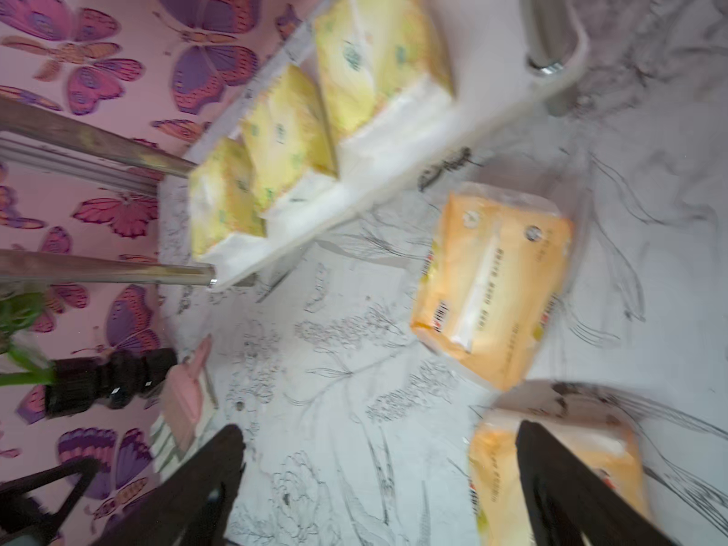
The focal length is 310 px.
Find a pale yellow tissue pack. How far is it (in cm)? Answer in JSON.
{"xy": [283, 128], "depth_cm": 31.8}
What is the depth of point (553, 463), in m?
0.079
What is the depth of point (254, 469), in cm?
47.3
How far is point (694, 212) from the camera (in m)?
0.201
